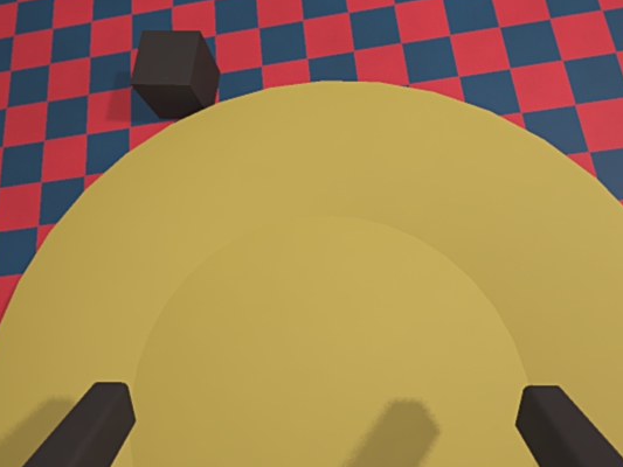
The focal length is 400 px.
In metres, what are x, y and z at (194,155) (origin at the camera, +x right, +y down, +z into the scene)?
(-0.049, -0.032, 0.169)

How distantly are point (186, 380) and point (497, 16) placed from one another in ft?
0.676

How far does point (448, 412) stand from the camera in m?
0.140

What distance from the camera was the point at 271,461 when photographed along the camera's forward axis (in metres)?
0.141

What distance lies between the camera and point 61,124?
0.647 feet

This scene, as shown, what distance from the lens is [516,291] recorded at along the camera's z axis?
0.480 ft

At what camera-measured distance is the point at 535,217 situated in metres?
0.148

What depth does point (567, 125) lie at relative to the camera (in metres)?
0.169

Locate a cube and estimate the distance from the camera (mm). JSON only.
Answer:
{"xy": [175, 72], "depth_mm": 166}

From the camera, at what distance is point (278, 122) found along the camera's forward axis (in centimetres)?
16.9

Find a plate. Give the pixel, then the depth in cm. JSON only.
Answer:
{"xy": [338, 321], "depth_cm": 15.3}

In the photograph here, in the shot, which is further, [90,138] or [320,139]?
[90,138]

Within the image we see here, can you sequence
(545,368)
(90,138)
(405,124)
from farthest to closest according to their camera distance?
(90,138)
(405,124)
(545,368)

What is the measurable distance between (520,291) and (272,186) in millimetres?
103

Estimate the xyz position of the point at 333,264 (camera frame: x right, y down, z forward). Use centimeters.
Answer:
(0.9, 1.2, 15.9)

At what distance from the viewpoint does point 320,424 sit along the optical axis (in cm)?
14.3

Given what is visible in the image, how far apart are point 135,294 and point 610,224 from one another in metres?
0.179

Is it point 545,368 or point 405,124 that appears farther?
point 405,124

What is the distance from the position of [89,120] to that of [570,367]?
228 millimetres
